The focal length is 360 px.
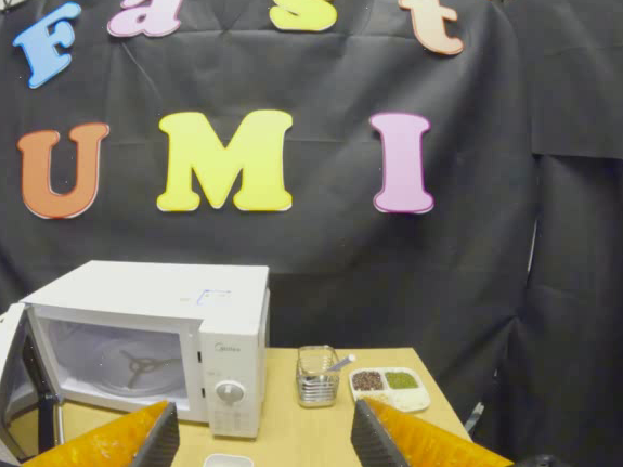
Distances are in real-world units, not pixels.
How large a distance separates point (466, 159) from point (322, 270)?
0.551m

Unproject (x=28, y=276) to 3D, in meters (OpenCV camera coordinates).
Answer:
(-0.849, 0.124, 0.785)

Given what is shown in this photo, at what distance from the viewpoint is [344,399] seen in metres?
0.624

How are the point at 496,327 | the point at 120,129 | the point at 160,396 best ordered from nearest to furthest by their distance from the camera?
the point at 160,396 < the point at 120,129 < the point at 496,327

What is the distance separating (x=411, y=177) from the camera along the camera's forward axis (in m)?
0.909

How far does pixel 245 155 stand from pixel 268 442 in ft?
2.535

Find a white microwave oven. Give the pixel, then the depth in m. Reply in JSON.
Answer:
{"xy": [205, 329], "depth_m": 0.426}

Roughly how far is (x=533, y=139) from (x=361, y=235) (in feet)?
2.152

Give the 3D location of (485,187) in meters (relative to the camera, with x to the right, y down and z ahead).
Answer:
(0.511, -0.161, 0.913)

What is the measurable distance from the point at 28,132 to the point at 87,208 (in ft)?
1.201

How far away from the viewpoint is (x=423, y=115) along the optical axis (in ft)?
2.893

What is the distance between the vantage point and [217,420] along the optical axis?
45.9 cm

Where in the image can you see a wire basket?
(316, 377)

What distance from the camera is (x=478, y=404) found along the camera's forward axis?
1.016 metres

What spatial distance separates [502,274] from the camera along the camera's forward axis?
938 mm

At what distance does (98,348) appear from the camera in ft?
2.058

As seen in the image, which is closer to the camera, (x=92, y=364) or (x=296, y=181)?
(x=92, y=364)

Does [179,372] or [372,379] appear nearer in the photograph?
[179,372]

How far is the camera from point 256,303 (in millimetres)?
526
